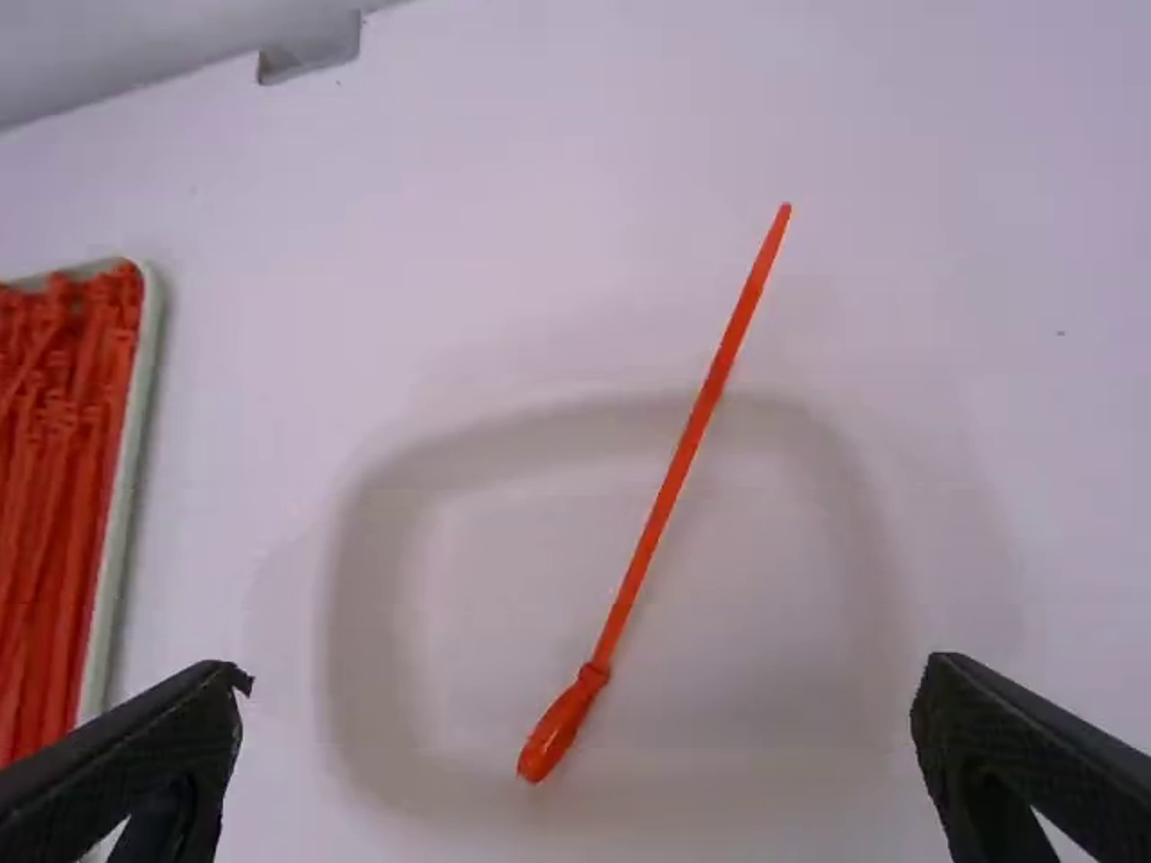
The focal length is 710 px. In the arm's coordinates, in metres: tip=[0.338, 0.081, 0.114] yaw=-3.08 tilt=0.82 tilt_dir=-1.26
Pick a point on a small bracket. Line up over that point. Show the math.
Small bracket: at (306, 54)
Where the gripper would land: (701, 689)
Error right in the image ≈ -0.202 m
Error up in the image ≈ 0.342 m
Image right, in the arm's axes = (cos(yaw), sin(yaw)) = (cos(-3.08), sin(-3.08)) = (-0.998, -0.062)
Image up, in the arm's axes = (-sin(yaw), cos(yaw)) = (0.062, -0.998)
Move = error right · image right + error up · image up = -0.202 · (-0.998, -0.062) + 0.342 · (0.062, -0.998) = (0.223, -0.329) m
New position = tip + move = (0.338, 0.081) + (0.223, -0.329) = (0.561, -0.248) m
Distance to move = √(0.223² + (-0.329)²) = 0.397 m
Lined up before the move (within 0.02 m)? 0.397 ≥ 0.02, so no
